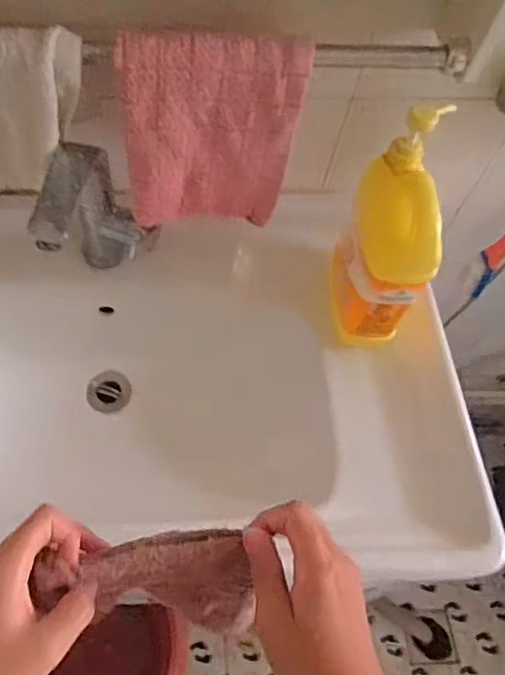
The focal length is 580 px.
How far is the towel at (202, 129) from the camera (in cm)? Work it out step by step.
Edges: (114, 66), (313, 66)
True size ≈ 19.3 cm
Size in pixels = 313 - 114 = 199 px
Depth = focal length · true size / size in pixels = 580 · 19.3 / 199 = 56.3 cm
